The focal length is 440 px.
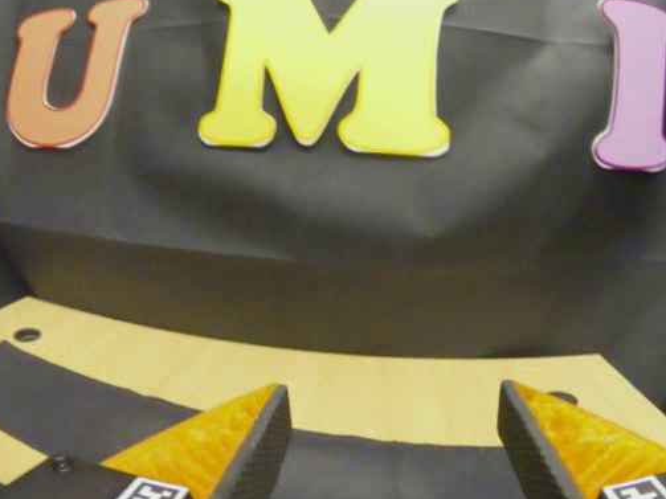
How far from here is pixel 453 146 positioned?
574 mm

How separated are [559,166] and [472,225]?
0.565ft

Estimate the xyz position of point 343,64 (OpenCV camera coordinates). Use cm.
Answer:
(0.8, -30.1, 55.8)

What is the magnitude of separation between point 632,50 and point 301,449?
2.661 ft

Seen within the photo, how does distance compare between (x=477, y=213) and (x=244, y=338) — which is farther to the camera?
(x=244, y=338)

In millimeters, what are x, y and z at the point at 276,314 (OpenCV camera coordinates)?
(-97, 124, 705)

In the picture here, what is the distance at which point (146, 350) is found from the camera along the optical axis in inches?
27.02

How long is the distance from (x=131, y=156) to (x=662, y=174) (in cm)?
87.8

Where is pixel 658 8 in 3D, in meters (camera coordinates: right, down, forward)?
(0.540, -0.463, 0.447)

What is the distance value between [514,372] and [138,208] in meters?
0.690

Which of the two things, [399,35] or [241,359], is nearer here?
[399,35]

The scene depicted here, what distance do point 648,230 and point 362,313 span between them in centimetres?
52.4

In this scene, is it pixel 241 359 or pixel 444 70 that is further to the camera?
pixel 241 359

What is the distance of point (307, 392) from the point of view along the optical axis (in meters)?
0.610

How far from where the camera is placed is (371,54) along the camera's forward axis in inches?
21.63

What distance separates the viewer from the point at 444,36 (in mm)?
532

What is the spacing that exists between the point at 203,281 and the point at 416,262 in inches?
13.71

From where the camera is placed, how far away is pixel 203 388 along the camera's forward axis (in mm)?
601

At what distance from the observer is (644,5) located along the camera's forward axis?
1.474 ft

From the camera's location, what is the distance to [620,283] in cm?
62.9

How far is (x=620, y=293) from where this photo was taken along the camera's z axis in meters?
0.634
